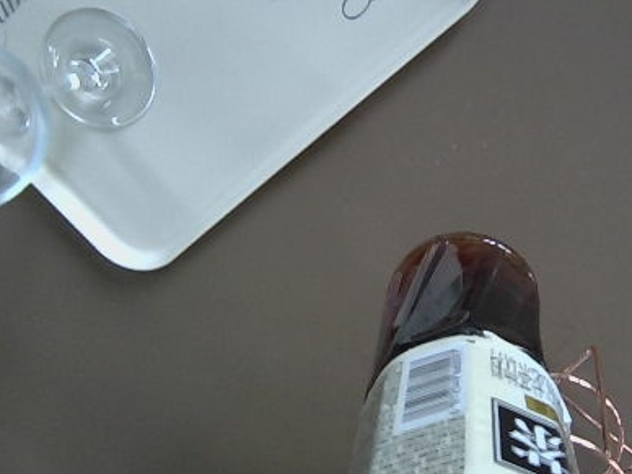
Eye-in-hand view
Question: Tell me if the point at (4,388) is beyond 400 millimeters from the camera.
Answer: yes

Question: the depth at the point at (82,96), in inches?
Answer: 18.7 inches

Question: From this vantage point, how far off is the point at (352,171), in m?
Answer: 0.464 meters

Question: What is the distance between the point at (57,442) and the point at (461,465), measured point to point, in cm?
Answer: 50.1 centimeters

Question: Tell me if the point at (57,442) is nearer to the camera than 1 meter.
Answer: yes

